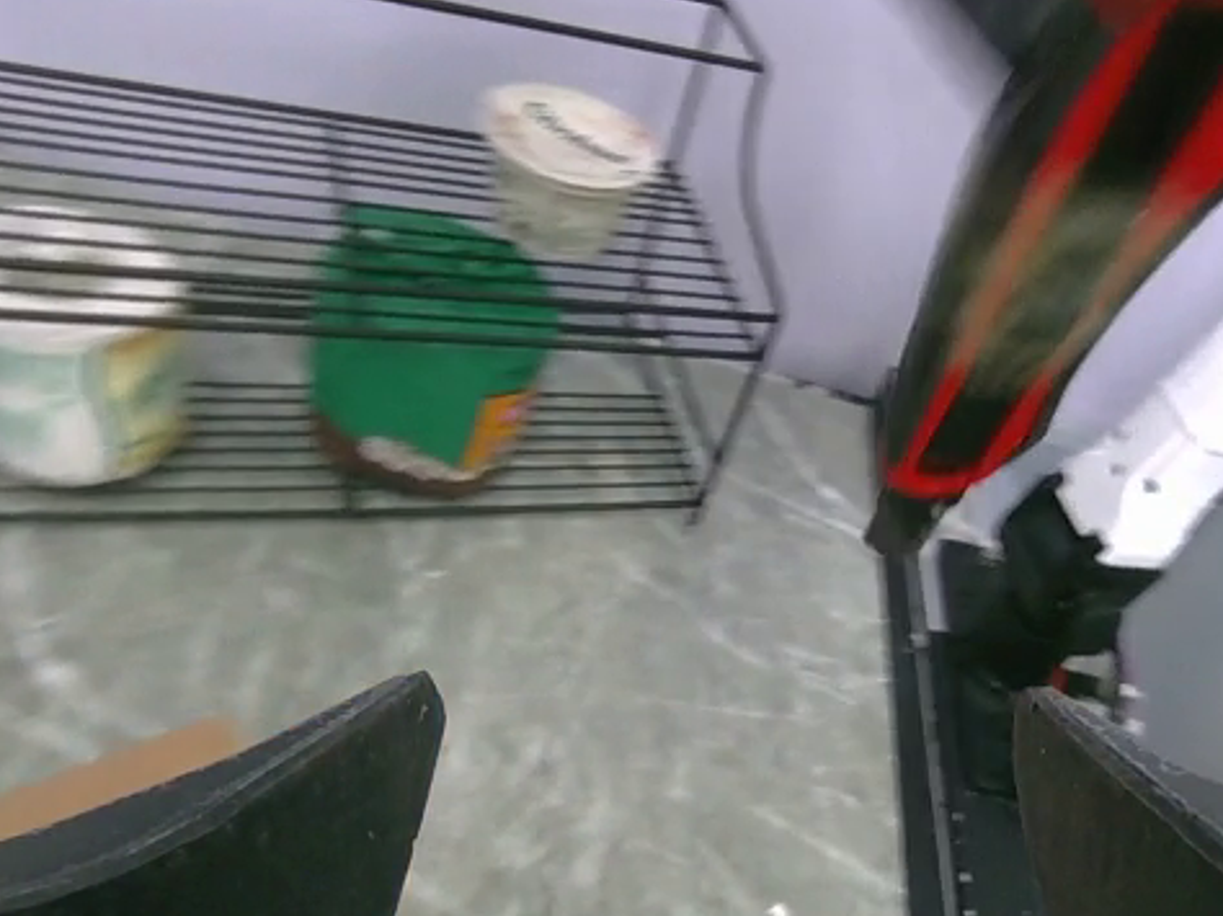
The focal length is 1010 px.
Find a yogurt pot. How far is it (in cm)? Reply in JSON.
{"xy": [73, 401], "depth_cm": 47.2}
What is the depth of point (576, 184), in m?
0.52
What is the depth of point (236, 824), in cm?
9.4
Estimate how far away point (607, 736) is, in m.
0.55
